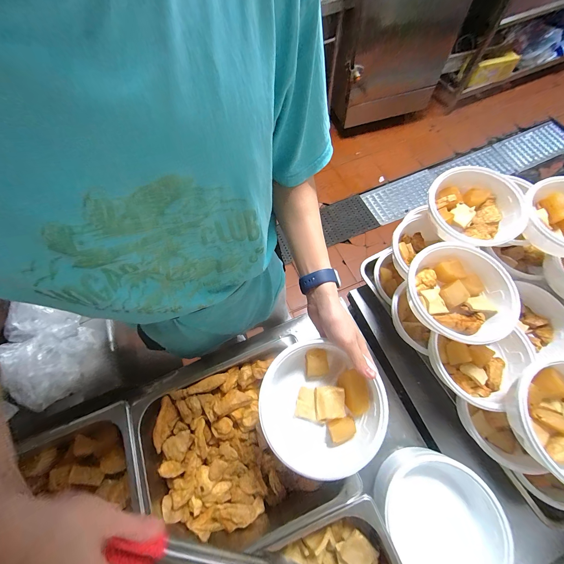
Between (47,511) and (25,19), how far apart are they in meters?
0.35

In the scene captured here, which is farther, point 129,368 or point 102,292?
point 129,368

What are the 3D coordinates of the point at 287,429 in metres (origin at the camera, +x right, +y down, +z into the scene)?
(0.009, 0.223, 0.379)

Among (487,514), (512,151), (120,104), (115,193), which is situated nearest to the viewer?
(120,104)

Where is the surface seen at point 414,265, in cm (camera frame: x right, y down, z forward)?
(22.4, -2.8, 42.4)

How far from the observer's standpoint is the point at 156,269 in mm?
271

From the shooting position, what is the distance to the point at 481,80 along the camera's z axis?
1806 millimetres

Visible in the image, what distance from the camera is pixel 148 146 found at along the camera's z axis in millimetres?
180

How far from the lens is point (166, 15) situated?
14.7 centimetres

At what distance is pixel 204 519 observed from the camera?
42.3 centimetres

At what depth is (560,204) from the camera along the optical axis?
50.1 centimetres

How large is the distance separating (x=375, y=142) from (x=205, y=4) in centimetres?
228.1

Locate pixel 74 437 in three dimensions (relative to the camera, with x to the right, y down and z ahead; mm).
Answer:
(-388, 291, 469)

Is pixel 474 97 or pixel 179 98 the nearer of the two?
pixel 179 98

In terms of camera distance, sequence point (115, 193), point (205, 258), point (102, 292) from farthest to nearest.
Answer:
point (205, 258) > point (102, 292) > point (115, 193)

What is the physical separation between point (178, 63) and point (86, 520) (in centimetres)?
38.3

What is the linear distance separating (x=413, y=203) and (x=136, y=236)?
1.93 meters

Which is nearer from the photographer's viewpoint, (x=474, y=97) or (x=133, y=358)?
(x=133, y=358)

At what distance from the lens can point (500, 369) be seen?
45.7 centimetres

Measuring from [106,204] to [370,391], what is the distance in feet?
1.24

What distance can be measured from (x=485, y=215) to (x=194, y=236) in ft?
1.90

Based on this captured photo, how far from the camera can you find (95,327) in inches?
23.68

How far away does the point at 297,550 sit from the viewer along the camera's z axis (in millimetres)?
397
